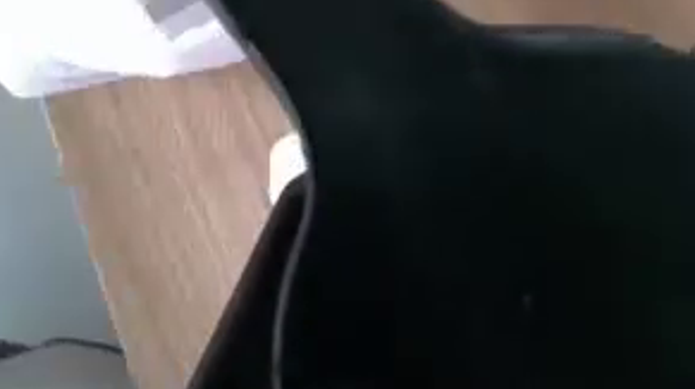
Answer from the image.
Of the spot at <65, 3> and the spot at <672, 5>, which lies nearer to the camera? Format: JSON
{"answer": "spot at <65, 3>"}
What distance is the spot at <65, 285> from the camera at in inches? Format: JSON
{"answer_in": 45.7}
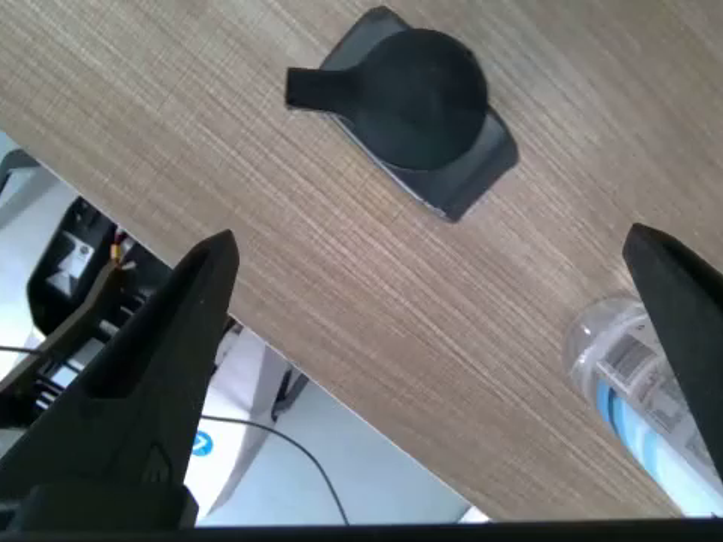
Of the spot at <669, 297> and the spot at <262, 51>, which lies nearer to the camera? Format: JSON
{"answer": "spot at <669, 297>"}
What distance is the spot at <83, 444> from the camera at in inches? Format: JSON
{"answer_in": 2.7}
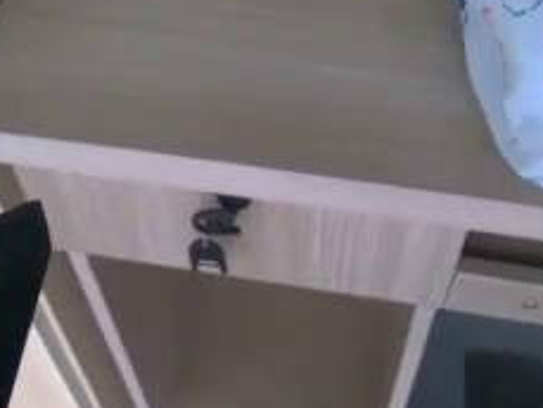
What distance is the keyed drawer at pixel <207, 240> from the camera at in inches? Format: JSON
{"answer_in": 19.6}
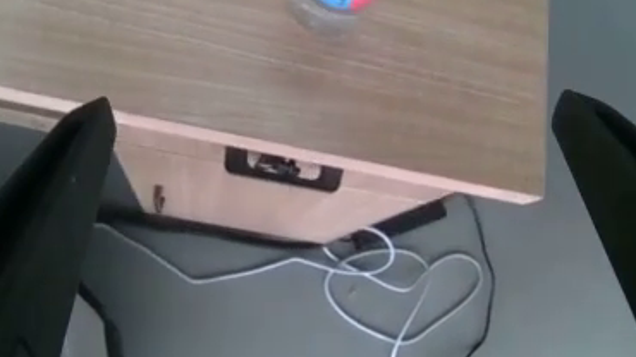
What distance is the spot at <121, 88> from the camera at in inches? Format: JSON
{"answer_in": 15.6}
